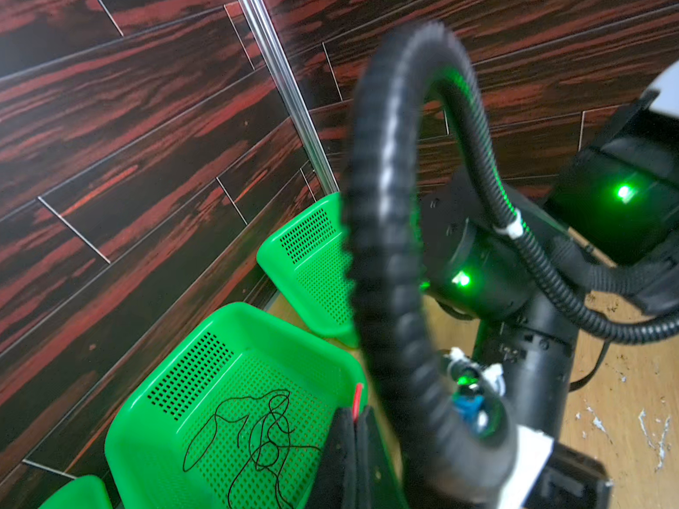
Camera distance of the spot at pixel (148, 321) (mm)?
Approximately 505 millimeters.
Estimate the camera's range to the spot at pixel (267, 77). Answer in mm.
Approximately 685 millimeters.
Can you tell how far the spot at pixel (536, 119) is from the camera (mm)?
Approximately 515 millimeters.
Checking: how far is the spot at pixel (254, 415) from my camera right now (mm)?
Approximately 478 millimeters.
